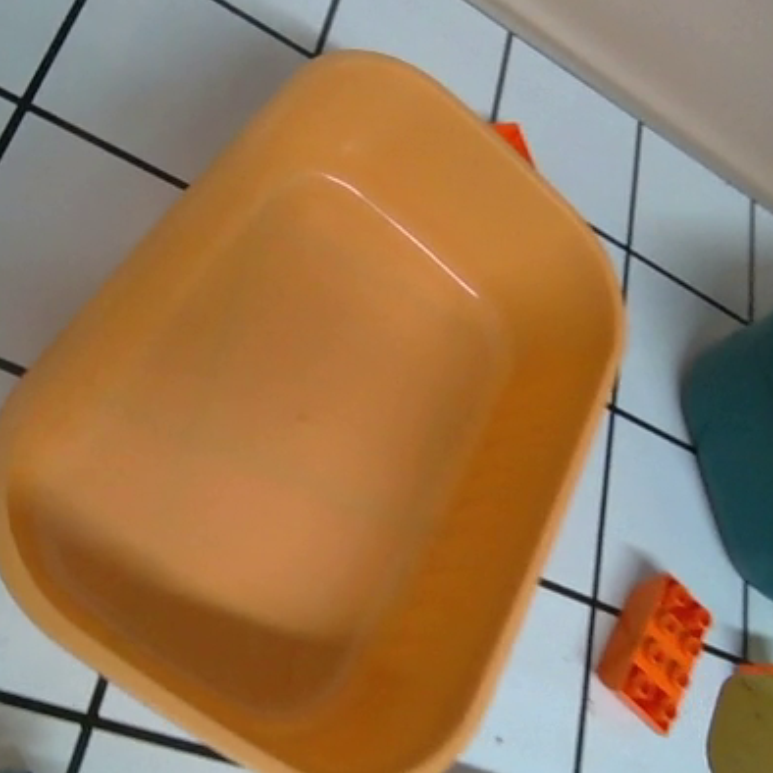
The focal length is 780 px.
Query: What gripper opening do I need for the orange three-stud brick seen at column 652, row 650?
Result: 3.7 cm
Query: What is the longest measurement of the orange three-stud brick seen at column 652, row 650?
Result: 5.9 cm
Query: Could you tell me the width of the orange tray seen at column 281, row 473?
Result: 16.2 cm
